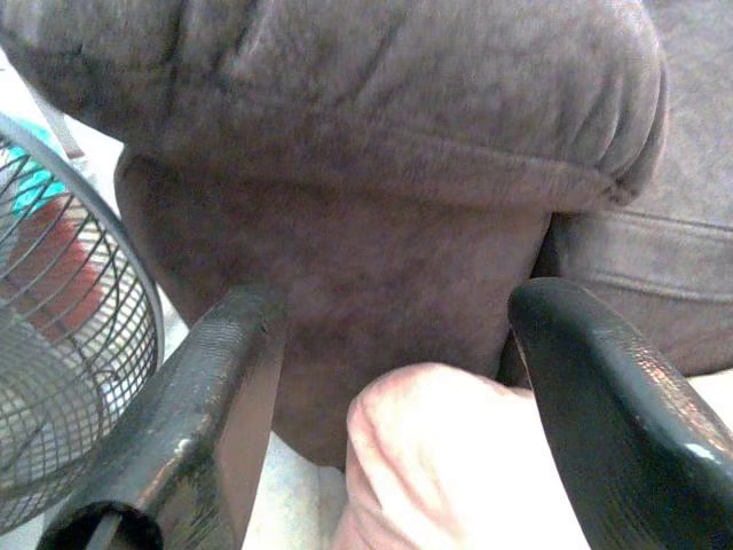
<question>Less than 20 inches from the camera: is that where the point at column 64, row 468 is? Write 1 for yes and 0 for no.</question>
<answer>1</answer>
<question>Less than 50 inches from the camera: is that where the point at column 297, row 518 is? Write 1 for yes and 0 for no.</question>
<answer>1</answer>
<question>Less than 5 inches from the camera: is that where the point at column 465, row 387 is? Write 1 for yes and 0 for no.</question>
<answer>0</answer>
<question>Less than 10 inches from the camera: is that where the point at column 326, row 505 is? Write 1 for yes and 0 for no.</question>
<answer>0</answer>
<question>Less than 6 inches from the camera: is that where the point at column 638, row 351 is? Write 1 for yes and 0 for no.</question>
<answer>1</answer>
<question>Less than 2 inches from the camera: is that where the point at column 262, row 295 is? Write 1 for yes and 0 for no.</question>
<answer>0</answer>
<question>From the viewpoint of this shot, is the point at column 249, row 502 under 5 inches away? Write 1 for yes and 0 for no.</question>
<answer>1</answer>
